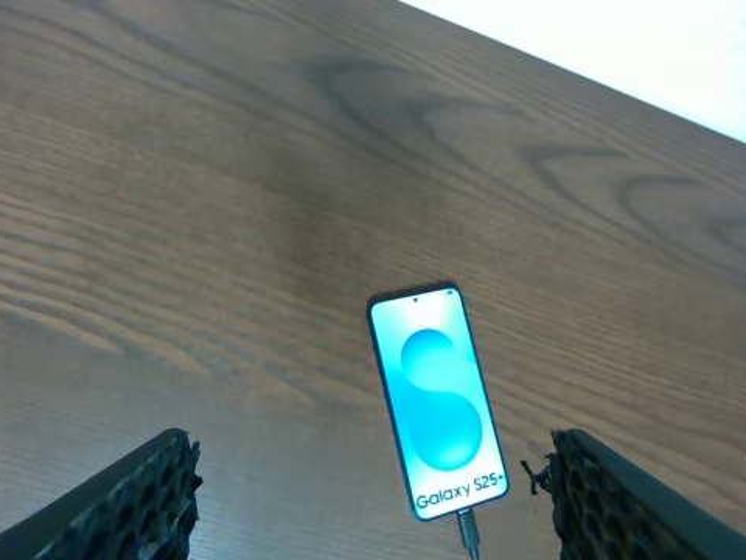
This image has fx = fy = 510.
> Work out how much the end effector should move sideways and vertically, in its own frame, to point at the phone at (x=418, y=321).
right 0.036 meters, down 0.119 meters
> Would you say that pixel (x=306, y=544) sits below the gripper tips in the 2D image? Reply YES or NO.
YES
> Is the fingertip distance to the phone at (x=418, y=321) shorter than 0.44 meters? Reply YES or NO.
YES
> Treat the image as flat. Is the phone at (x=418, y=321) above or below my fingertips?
above
